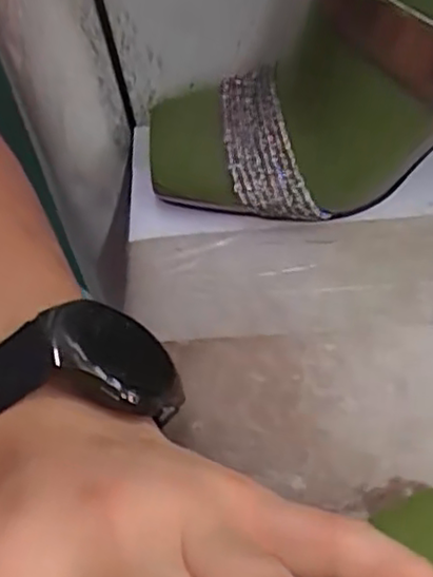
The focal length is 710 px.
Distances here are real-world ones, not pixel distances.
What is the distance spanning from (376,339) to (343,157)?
8.3 centimetres

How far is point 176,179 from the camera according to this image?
0.345 m

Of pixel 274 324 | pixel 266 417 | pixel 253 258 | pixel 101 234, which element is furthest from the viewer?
pixel 101 234

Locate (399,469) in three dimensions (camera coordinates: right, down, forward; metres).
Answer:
(0.067, 0.067, 0.251)

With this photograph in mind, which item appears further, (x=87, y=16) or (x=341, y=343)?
(x=87, y=16)

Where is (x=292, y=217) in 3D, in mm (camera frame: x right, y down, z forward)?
(36, -32, 332)

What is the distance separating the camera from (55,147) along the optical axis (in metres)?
0.399

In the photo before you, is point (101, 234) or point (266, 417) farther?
point (101, 234)

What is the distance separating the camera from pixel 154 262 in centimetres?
33.9

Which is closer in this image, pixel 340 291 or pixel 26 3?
pixel 340 291

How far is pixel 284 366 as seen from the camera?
28.5 cm

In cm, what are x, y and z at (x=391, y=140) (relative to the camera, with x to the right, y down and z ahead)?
(7.5, -6.2, 30.0)

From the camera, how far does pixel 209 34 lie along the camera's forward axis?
390 millimetres

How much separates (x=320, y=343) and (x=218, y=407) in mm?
50

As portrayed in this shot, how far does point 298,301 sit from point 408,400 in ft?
0.221

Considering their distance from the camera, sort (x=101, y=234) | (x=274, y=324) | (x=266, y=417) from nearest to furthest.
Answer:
(x=266, y=417), (x=274, y=324), (x=101, y=234)

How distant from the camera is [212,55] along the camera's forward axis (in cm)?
40.5

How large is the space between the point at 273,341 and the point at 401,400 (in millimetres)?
59

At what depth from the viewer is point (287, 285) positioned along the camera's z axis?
1.035 feet

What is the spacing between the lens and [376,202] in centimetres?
32.6

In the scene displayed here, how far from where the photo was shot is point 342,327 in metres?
0.294

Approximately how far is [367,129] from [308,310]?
0.262 ft

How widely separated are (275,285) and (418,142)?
0.285 feet
